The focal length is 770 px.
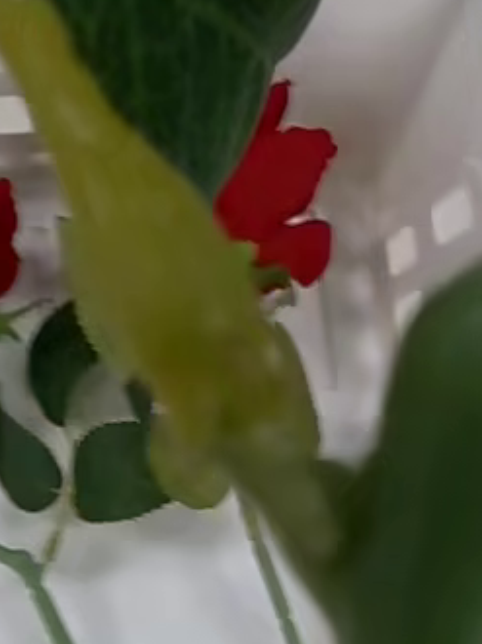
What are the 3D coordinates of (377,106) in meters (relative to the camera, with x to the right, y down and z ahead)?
(0.050, -0.079, 0.295)

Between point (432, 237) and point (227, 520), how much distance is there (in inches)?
5.11

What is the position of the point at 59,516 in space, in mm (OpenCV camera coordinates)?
(-67, 72, 277)

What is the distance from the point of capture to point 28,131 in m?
0.293

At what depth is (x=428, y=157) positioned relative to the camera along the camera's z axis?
0.279 metres

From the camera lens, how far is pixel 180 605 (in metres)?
0.282

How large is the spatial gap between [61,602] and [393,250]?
0.184 meters

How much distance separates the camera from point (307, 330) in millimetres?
313

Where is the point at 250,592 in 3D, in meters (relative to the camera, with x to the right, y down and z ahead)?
(0.004, 0.105, 0.287)

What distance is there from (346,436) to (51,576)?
0.126 meters

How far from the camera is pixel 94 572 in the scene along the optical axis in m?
0.279

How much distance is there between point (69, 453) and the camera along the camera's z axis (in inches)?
11.23

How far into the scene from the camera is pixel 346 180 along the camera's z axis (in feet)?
1.059

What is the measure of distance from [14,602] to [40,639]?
0.017 metres

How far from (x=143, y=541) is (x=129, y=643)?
38 mm

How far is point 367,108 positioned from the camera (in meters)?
0.298

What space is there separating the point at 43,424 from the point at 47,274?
5.8 centimetres

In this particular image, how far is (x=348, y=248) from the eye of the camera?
32.0 cm
